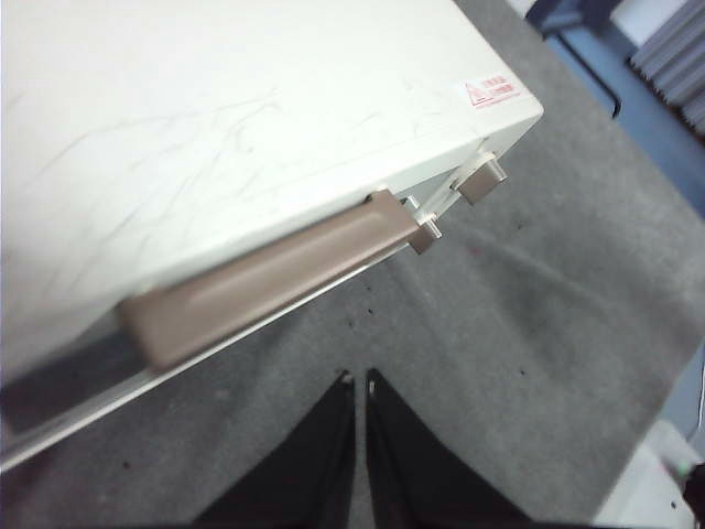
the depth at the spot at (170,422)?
33.1 centimetres
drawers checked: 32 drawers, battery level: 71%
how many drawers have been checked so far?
32 drawers
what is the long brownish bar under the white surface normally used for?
gripping and pulling, like a handle
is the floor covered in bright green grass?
no, it's dark grey
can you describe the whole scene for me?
a white marble-patterned surface with a small red and white warning label near its corner sits over a dark grey floor. a long brownish bar runs along under its edge, with smaller brownish and metal parts near the corner. dark gripper tips poke in at the bottom, and there are some blurry blue things in the upper right.
